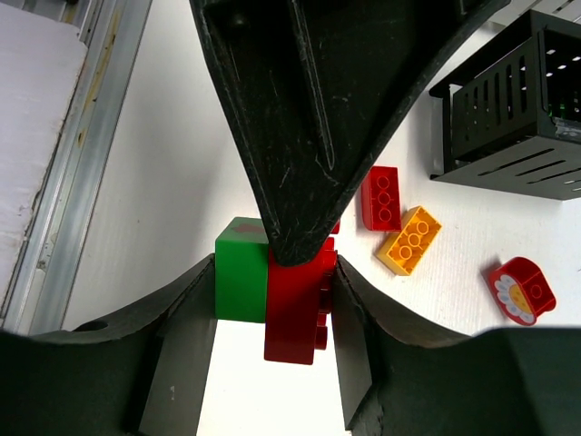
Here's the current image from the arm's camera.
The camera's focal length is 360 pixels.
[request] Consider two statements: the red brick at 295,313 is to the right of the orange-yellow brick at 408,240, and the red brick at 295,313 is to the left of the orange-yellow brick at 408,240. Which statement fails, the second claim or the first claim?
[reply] the first claim
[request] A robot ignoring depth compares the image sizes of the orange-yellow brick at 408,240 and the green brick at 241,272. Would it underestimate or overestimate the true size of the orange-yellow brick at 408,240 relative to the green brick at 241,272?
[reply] underestimate
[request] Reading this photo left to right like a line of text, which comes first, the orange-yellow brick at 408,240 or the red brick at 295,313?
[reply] the red brick
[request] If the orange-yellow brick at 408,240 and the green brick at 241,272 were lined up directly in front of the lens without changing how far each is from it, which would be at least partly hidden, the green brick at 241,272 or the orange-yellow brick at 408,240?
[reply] the orange-yellow brick
